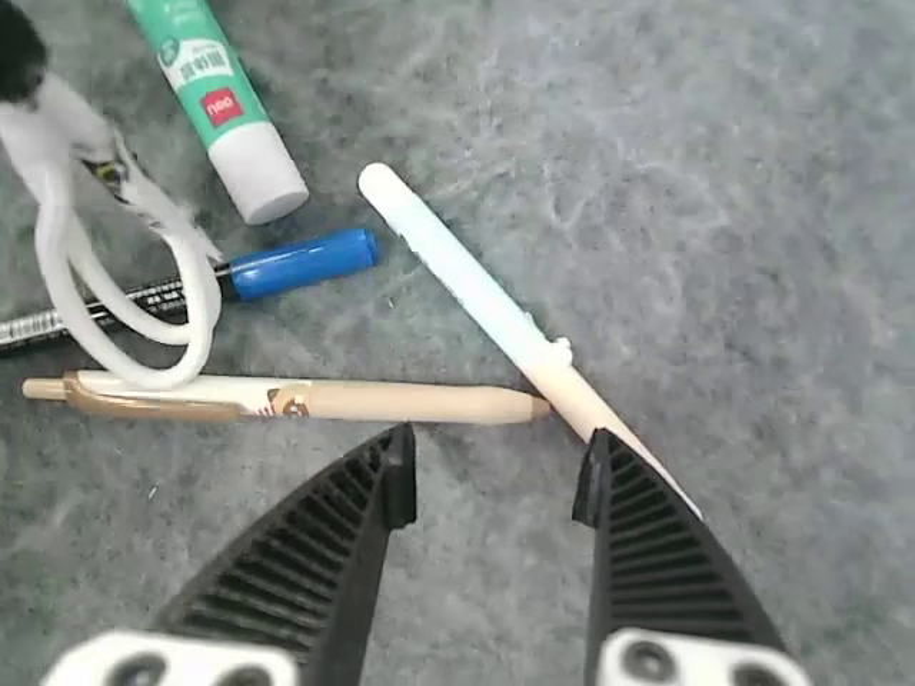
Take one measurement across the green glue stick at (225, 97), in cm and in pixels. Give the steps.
Physical size: about 2.0 cm
Endpoints: (189, 117), (251, 84)
Apparent size = sqrt((251 - 189)^2 + (117 - 84)^2) = 70 px
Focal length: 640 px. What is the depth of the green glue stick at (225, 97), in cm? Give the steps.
Depth = focal length * physical size / apparent size = 640 * 2.0 / 70 = 18.3 cm
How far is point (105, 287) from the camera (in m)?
0.165
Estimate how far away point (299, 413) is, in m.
0.184
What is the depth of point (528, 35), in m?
0.218
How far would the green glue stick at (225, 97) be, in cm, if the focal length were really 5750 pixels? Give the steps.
Depth = focal length * physical size / apparent size = 5750 * 2.0 / 70 = 164.3 cm
